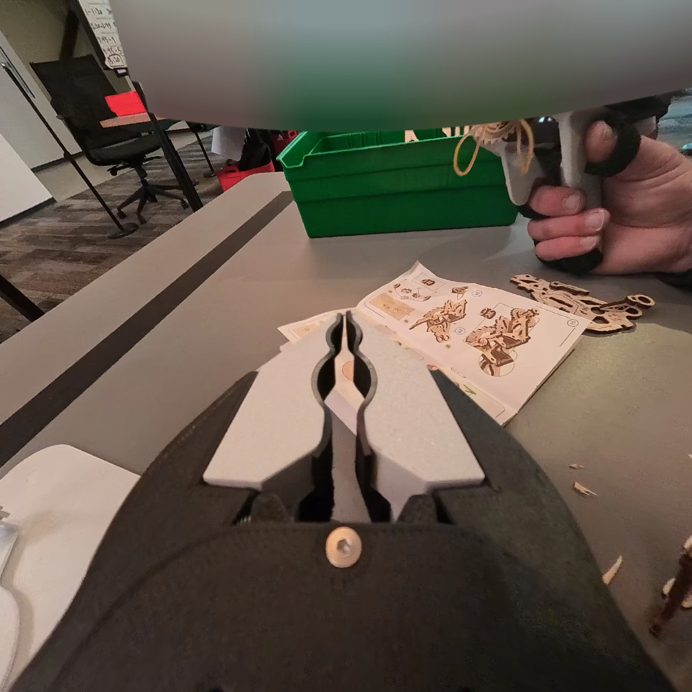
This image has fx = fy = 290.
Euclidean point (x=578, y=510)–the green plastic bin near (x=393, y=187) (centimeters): 33.2
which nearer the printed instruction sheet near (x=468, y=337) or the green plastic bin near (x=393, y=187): printed instruction sheet
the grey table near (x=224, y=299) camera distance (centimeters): 33.4
